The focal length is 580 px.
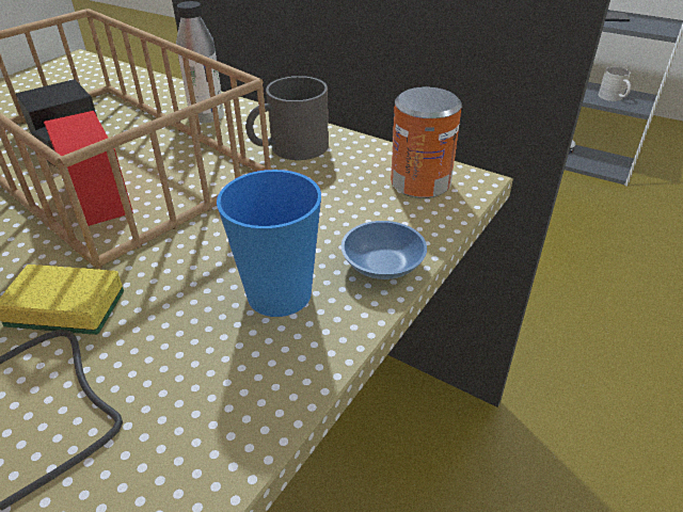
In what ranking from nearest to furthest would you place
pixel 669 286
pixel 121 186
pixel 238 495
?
pixel 238 495
pixel 121 186
pixel 669 286

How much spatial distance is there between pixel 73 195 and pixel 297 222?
0.743 feet

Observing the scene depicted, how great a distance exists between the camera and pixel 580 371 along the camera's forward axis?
1.453 meters

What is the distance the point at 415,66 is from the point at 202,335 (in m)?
0.674

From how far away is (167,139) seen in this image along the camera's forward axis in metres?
0.809

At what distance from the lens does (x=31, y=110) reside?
752 mm

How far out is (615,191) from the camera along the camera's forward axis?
6.809 ft

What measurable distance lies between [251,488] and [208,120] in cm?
57.8

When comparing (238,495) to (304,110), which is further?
(304,110)

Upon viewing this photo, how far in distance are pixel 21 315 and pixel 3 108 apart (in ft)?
1.696

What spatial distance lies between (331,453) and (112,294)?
86.0cm

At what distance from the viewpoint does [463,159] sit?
1.052m

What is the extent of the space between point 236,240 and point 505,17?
0.622 metres

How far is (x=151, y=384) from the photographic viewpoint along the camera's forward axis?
0.483 m

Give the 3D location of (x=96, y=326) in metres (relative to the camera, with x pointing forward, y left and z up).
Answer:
(0.521, 0.219, -0.064)

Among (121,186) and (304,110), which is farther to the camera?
(304,110)

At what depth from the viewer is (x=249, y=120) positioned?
2.369 ft

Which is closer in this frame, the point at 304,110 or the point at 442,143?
the point at 442,143

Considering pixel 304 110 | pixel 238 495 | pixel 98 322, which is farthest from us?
pixel 304 110

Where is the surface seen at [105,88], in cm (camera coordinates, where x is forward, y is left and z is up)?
(91.7, 37.3, 26.5)

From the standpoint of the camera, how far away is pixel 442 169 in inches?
26.23

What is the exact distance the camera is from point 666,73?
72.18 inches

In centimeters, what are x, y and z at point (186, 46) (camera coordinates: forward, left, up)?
(77.6, 20.7, 28.0)
